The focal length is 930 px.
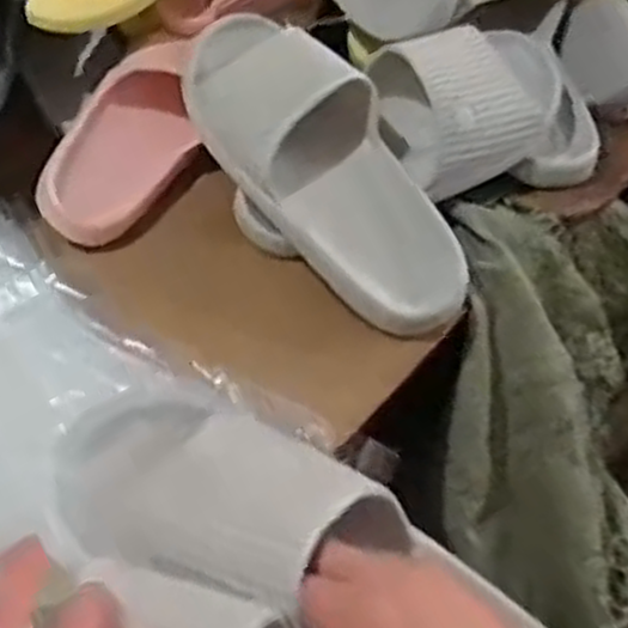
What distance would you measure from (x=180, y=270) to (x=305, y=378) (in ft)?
0.38

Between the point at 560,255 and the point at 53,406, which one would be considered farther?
the point at 560,255

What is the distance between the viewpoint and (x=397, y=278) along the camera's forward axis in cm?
62.4

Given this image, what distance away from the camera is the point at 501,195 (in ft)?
2.34

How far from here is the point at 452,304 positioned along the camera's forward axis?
62.7 centimetres

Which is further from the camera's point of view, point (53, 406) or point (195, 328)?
point (195, 328)

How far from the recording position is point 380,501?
489 mm

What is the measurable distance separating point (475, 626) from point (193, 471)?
0.14 meters

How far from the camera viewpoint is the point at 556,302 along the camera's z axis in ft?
2.35

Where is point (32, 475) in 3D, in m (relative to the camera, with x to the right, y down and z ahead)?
(-0.152, 0.087, 0.506)

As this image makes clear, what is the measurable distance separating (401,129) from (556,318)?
0.18m

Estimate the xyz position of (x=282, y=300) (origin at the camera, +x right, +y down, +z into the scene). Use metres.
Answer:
(-0.022, -0.010, 0.626)

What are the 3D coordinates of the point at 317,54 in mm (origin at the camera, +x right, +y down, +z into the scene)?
(4, -181, 641)

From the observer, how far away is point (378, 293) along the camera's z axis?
24.35 inches

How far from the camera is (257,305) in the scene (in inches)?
24.59

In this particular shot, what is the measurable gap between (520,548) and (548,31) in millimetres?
397

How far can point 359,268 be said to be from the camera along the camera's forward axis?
62.0 centimetres

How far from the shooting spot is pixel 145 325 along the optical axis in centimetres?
60.8

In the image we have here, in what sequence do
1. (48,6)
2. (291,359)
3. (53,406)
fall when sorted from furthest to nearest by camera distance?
(48,6) > (291,359) > (53,406)

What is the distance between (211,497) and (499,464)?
0.29 metres

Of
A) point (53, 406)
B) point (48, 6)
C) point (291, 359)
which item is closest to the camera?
point (53, 406)

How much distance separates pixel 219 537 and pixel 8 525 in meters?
0.12

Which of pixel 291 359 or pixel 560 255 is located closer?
pixel 291 359
